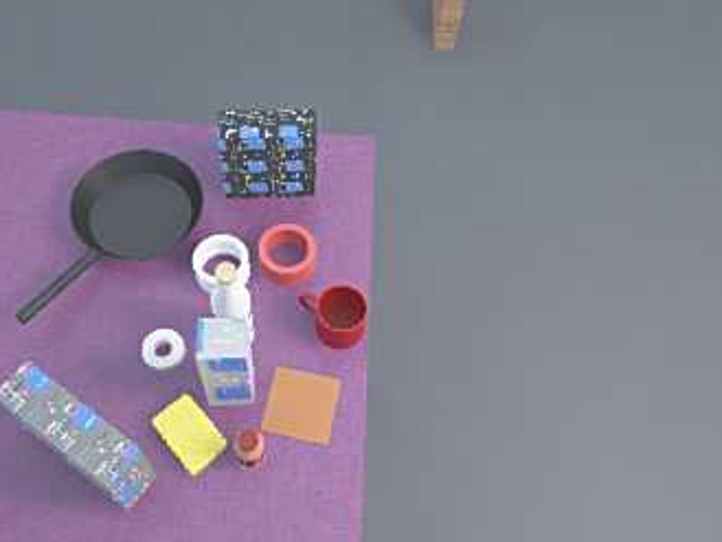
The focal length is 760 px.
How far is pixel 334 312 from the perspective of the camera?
1.324 meters

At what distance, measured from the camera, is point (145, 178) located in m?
1.423

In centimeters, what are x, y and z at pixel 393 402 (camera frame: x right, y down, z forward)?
(8.5, 34.9, 205.5)

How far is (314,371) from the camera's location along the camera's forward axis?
1.275 meters

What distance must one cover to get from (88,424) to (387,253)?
1.330 m

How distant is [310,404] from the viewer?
4.082 feet

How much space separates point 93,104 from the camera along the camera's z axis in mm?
2447

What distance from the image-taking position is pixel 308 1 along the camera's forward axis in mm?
2746

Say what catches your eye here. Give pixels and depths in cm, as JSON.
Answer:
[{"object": "box", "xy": [77, 435], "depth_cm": 103.8}]

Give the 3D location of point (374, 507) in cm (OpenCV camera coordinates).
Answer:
(3.0, 58.5, 192.5)

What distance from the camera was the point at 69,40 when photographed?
101.15 inches

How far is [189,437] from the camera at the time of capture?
1.181 metres

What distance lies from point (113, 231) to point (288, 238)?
0.320m
